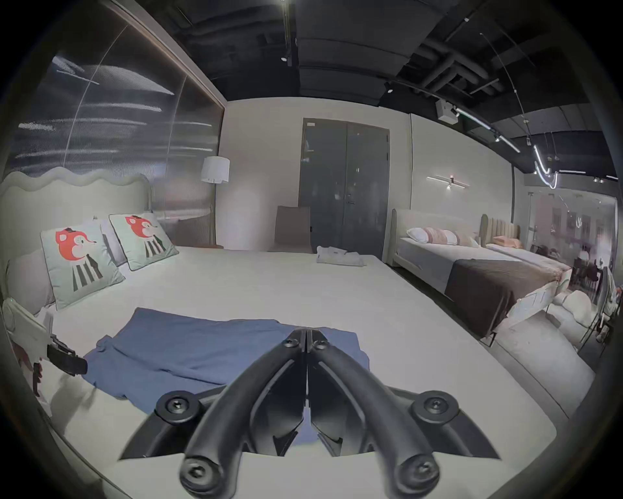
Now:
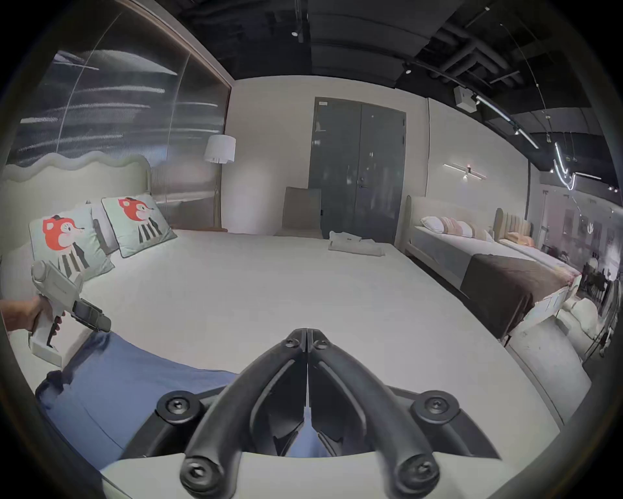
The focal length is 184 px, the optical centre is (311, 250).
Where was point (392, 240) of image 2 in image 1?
[379, 252]
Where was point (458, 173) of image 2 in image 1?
[441, 184]
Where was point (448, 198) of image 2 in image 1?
[433, 209]
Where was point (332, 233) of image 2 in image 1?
[319, 247]
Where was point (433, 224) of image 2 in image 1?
[417, 235]
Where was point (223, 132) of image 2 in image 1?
[217, 151]
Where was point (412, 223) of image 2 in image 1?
[398, 234]
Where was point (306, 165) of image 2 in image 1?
[296, 183]
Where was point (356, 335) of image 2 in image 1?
[336, 326]
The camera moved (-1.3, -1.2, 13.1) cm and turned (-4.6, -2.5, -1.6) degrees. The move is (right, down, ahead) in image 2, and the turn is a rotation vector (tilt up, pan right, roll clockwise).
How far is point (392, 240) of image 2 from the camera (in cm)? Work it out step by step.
In image 1: (379, 252)
Lens distortion: small
Without the rotation = (379, 252) rotated by (4.6, 2.5, 1.6) degrees = (389, 239)
Disparity in x = 389 − 392 = -3 px, too small to triangulate
Depth by eye ≈ 280.2 cm
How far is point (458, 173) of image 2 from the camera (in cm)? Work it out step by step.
In image 1: (441, 184)
Lens distortion: too large to triangulate
Depth by eye ≈ 236.2 cm
